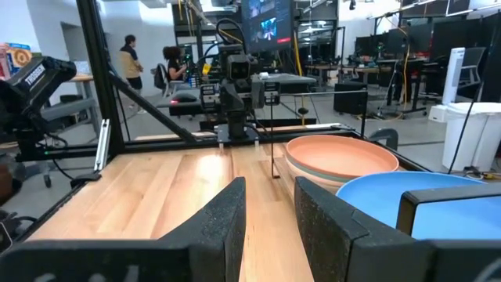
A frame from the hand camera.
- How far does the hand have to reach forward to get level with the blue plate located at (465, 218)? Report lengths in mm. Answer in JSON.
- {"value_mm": 141}
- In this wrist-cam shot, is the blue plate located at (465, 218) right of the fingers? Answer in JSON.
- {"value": true}
